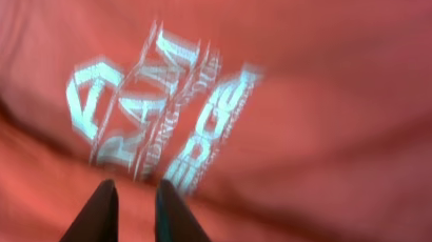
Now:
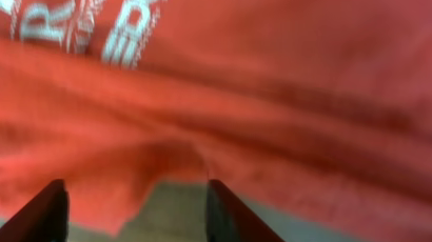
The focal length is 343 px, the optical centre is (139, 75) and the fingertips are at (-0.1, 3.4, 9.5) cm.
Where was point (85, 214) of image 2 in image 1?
out of view
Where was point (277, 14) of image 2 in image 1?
[326, 163]
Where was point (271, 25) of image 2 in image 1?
[319, 172]
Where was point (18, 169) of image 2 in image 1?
out of view
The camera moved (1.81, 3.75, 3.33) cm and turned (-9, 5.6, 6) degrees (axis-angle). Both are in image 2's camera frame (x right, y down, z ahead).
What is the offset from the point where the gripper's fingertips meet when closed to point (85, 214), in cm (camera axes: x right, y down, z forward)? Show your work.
Match in image 1: out of view, so can't triangulate
Depth by eye ≈ 18.3 cm
Right of the camera = (x − centre x) × depth / focal length = (85 − 139) × 18.3 / 343 = -2.9 cm
Down from the camera = (y − centre y) × depth / focal length = (214 − 75) × 18.3 / 343 = 7.4 cm
Offset = (right, down, depth) − fingertips = (-2.9, 7.4, 18.3) − (-0.1, 3.4, 9.5) = (-2.8, 4.0, 8.8) cm
Between the fingers? no
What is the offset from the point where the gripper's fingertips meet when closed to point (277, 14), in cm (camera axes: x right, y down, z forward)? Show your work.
Match in image 1: (326, 163)
Lens distortion: small
Corrected for the turn = (326, 163) rotated by (9, -5.6, -6) degrees = (286, 88)
Parallax in y = 88 − 14 = 74 px
Pixels from centre = 88 − 75 = 13 px
Depth = (focal length × move down − pixels from centre × move ahead) / parallax = (343 × 3.75 − 13 × 3.33) / 74 = (1286.25 − 43.29) / 74 = 1242.96 / 74 = 16.8 cm
Right of the camera = (x − centre x) × depth / focal length = (277 − 139) × 16.8 / 343 = 6.8 cm
Down from the camera = (y − centre y) × depth / focal length = (14 − 75) × 16.8 / 343 = -3.0 cm
Offset = (right, down, depth) − fingertips = (6.8, -3.0, 16.8) − (-0.1, 3.4, 9.5) = (6.9, -6.4, 7.3) cm
Between the fingers? no
